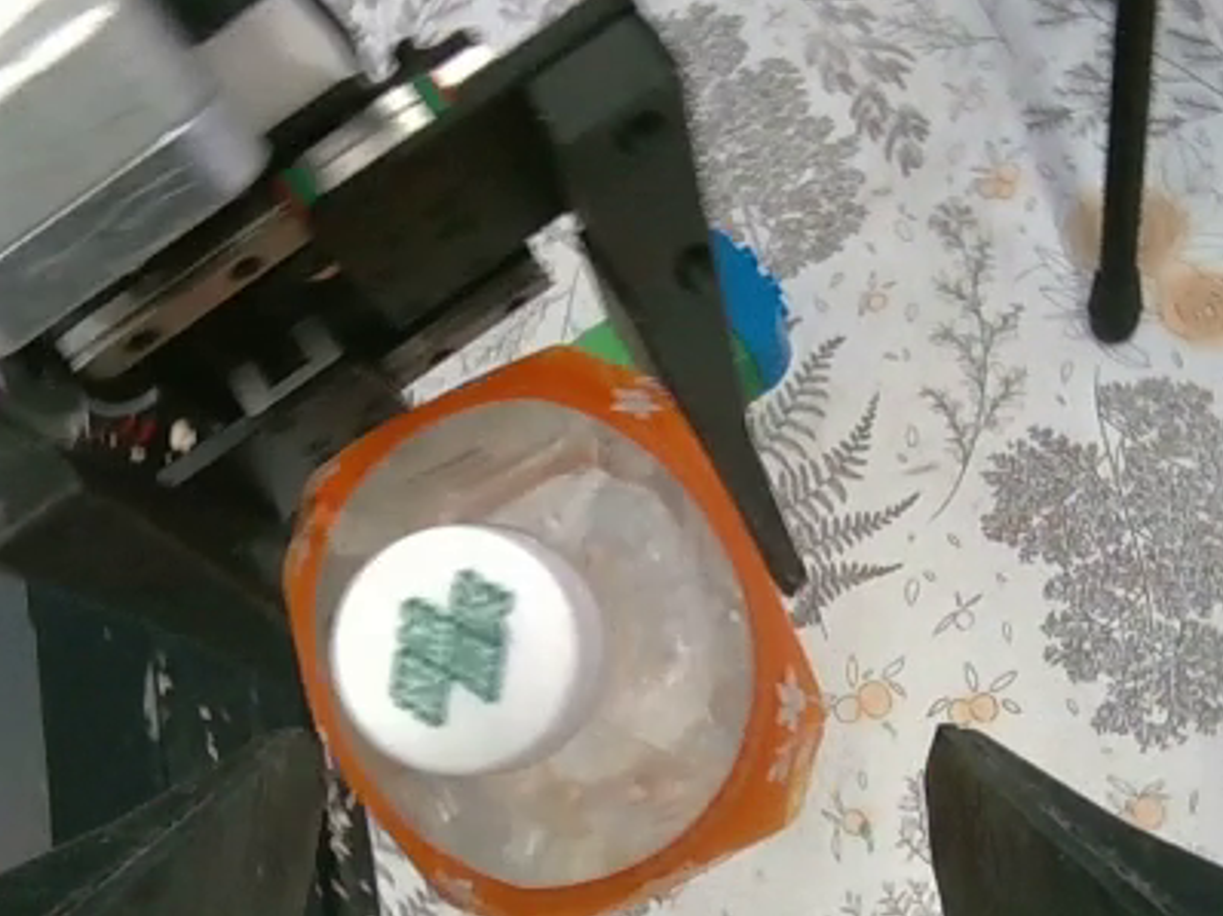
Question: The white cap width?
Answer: about 0.031 meters

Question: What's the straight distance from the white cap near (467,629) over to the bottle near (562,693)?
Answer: about 0.013 meters

